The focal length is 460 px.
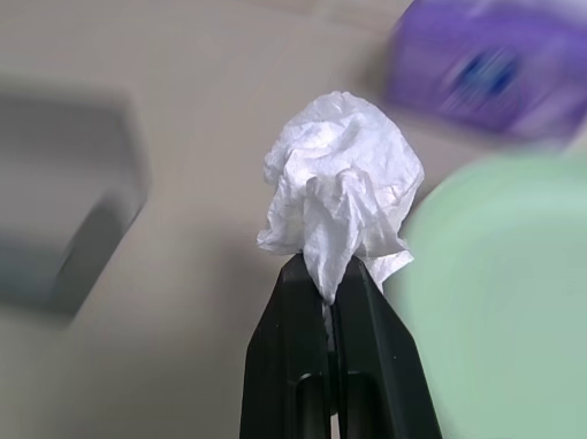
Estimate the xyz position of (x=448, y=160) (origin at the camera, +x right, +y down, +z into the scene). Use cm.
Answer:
(8.5, -3.2, 25.1)

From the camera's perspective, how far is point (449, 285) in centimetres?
17.9

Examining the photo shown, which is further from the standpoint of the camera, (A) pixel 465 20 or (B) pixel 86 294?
(A) pixel 465 20

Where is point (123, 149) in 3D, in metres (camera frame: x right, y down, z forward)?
(-0.088, -0.036, 0.236)

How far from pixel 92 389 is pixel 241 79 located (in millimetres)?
208

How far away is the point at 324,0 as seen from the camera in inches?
15.36

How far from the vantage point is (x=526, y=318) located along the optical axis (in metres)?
0.176

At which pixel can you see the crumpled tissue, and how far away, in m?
(338, 186), 0.112 m

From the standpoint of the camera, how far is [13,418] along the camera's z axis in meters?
0.142

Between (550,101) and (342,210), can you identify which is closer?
(342,210)

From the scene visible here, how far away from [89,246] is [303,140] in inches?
4.64

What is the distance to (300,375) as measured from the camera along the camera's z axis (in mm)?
83

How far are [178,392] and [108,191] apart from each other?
0.106 meters

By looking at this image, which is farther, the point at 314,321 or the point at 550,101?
the point at 550,101

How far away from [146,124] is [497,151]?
198 mm

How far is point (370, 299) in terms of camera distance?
0.101m

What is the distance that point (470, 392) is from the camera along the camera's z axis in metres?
0.154

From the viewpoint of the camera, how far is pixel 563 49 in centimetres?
24.4
